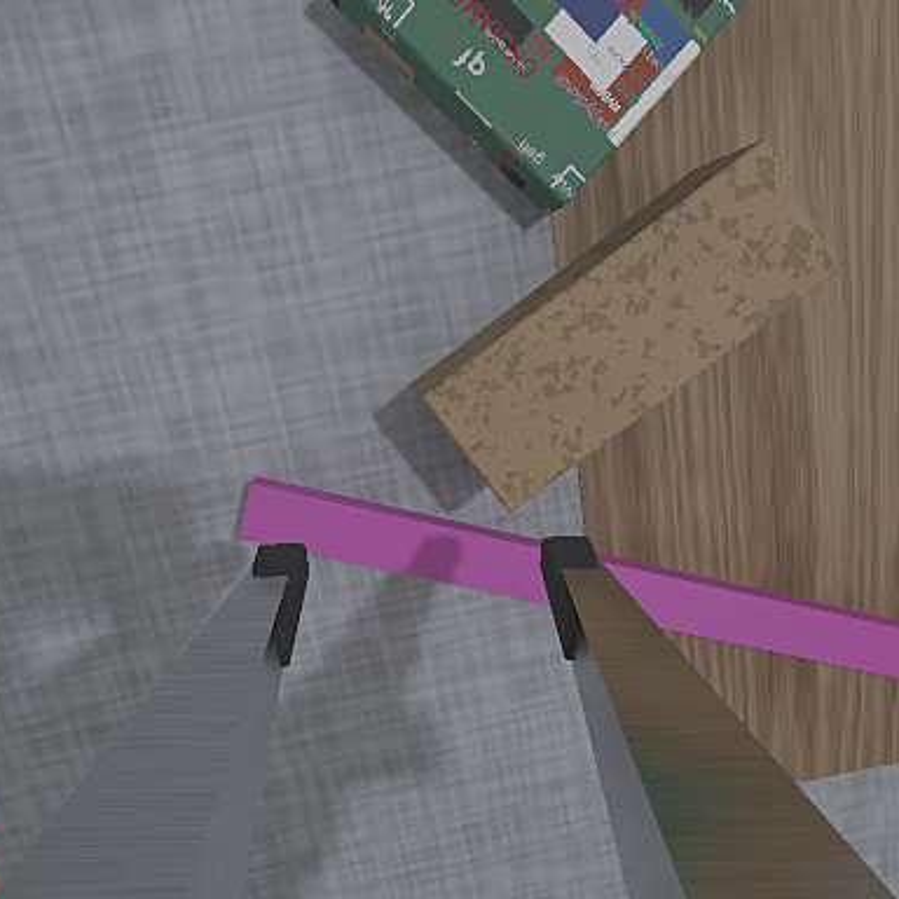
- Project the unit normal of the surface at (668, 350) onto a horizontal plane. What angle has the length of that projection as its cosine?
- 90°.
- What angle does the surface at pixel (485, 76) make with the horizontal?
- 0°.
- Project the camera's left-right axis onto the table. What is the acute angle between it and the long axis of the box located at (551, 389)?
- 36°.
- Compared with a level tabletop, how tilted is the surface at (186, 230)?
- 0°.
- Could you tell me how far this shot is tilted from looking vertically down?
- 14°.
